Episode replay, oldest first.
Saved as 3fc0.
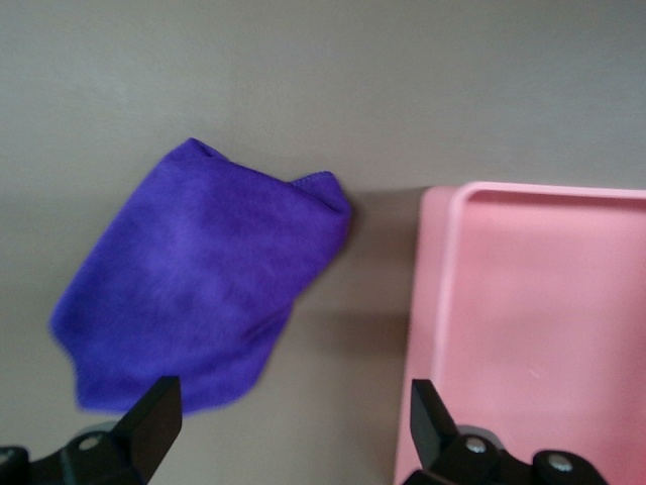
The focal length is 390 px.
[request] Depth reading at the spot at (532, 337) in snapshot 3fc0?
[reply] Its depth is about 32.1 centimetres.
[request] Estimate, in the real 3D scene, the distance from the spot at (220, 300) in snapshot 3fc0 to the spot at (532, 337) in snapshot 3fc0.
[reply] Estimated: 25.6 centimetres.
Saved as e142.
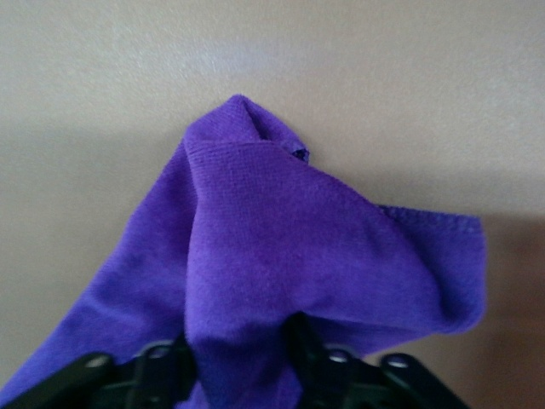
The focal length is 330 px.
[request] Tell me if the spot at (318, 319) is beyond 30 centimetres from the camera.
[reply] nope
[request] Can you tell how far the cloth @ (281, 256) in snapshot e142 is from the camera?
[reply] Its depth is about 12.1 centimetres.
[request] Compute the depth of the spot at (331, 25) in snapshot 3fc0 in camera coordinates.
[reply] Approximately 27.4 centimetres.
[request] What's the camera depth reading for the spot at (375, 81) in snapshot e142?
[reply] About 12.9 centimetres from the camera.
